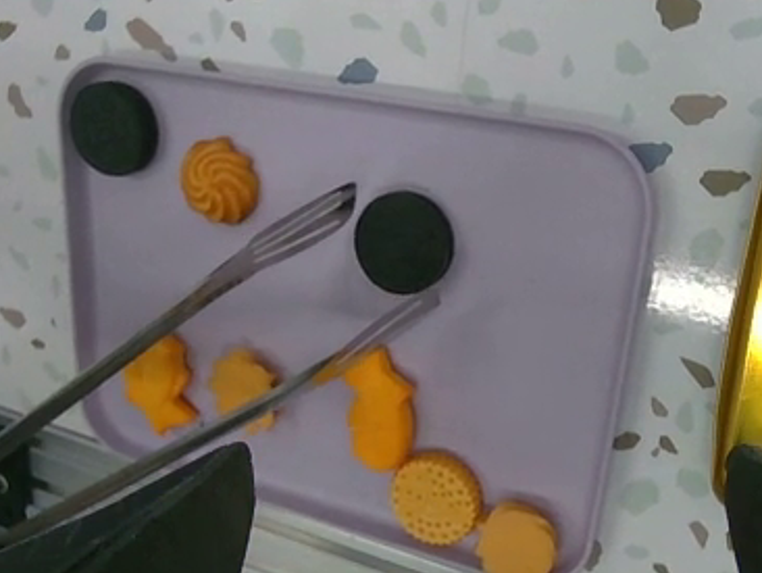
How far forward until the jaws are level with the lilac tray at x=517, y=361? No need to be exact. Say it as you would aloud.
sixteen centimetres
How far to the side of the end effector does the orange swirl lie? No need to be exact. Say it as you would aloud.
thirteen centimetres left
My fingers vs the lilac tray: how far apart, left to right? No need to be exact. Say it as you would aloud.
one centimetre right
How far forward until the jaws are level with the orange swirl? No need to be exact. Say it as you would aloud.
twenty-four centimetres
